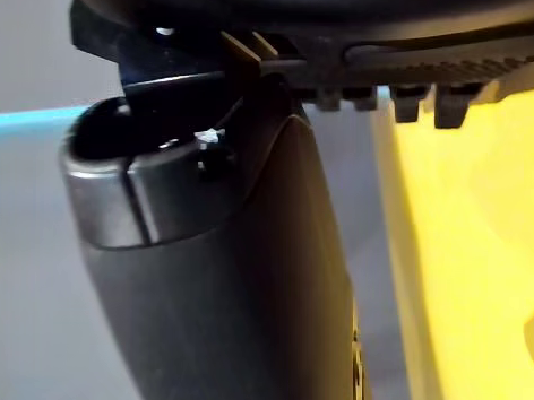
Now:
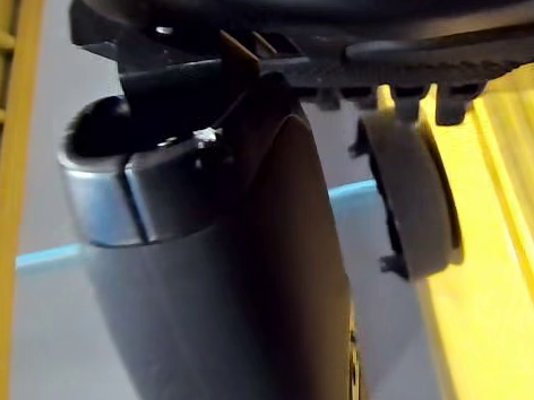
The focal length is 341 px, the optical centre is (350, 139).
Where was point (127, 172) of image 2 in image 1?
on the gripper
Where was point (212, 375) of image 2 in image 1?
moved
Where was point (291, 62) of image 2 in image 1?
on the gripper
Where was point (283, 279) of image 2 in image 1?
on the gripper
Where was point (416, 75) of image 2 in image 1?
on the gripper
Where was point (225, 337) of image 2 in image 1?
on the gripper
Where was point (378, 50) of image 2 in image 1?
on the gripper
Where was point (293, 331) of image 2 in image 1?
on the gripper
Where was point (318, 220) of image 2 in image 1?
on the gripper
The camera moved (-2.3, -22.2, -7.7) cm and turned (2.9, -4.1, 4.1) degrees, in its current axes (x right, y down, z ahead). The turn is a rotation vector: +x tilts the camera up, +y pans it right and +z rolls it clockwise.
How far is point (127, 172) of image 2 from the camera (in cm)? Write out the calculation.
In image 1: it moves with the camera, so can't triangulate
Depth by eye ≈ 4.4 cm
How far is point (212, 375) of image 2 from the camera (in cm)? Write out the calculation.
In image 1: it moved, so can't triangulate
Depth by eye ≈ 5.8 cm
